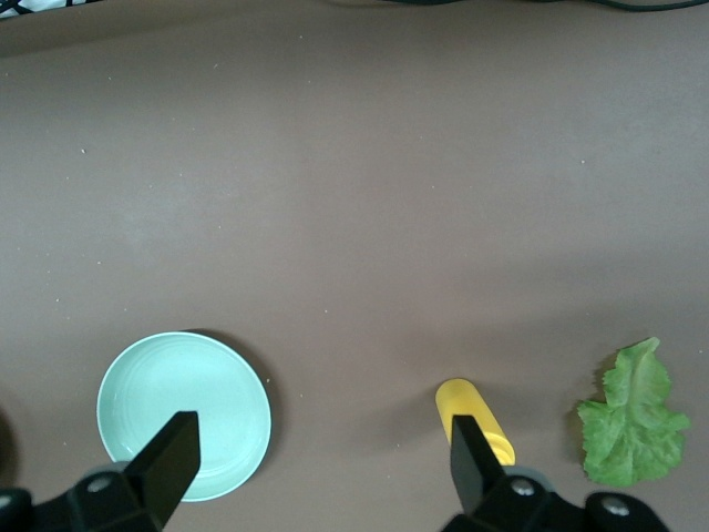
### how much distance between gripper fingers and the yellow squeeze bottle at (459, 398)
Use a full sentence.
Measured at the fingertips, my distance to the yellow squeeze bottle at (459, 398) is 29.7 centimetres.

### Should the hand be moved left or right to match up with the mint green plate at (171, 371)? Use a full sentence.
To center on the mint green plate at (171, 371), the arm must translate left.

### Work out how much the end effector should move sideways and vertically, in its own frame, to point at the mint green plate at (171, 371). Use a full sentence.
To center the mint green plate at (171, 371) on the tool axis, the gripper moves 19.9 centimetres left and 9.7 centimetres down.

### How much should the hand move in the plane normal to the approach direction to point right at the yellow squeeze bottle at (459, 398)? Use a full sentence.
The alignment correction needed for the yellow squeeze bottle at (459, 398) in the gripper's frame is 11.6 centimetres right and 10.2 centimetres down.

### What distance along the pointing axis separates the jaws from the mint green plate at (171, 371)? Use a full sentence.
Ignoring sideways offset, the mint green plate at (171, 371) is ahead of the fingertips along the gripper's pointing direction by 31.8 centimetres.

